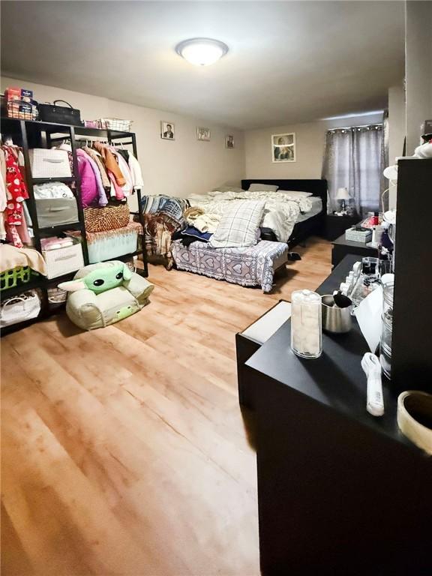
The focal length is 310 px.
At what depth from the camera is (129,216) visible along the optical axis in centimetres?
354

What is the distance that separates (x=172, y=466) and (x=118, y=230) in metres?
2.58

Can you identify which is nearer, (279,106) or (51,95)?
(51,95)

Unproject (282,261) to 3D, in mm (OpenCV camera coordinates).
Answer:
(776, -311, 3602)

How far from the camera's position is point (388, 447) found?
0.62m

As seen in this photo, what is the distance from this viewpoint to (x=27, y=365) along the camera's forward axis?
216 centimetres

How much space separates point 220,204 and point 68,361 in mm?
2945

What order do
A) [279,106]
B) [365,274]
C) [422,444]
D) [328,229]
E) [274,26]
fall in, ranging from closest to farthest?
[422,444] → [365,274] → [274,26] → [279,106] → [328,229]

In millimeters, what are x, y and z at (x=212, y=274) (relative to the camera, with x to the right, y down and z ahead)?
(-41, -158, 3721)

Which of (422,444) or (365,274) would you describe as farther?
(365,274)

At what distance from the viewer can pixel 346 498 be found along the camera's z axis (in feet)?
2.34

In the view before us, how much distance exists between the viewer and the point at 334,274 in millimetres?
1724

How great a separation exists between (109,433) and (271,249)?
2.45 meters

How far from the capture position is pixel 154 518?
1.19 metres

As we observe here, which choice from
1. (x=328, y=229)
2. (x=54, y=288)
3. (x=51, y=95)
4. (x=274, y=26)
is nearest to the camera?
(x=274, y=26)

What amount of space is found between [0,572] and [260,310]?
2.26 meters

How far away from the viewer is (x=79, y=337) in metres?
2.49

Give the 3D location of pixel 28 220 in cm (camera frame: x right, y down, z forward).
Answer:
(-156, -56, 257)

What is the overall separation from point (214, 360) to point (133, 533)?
3.70ft

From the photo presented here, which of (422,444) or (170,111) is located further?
(170,111)

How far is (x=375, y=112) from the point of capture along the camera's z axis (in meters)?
5.16

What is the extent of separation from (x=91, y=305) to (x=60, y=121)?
1.65 metres

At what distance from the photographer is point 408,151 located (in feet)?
5.16
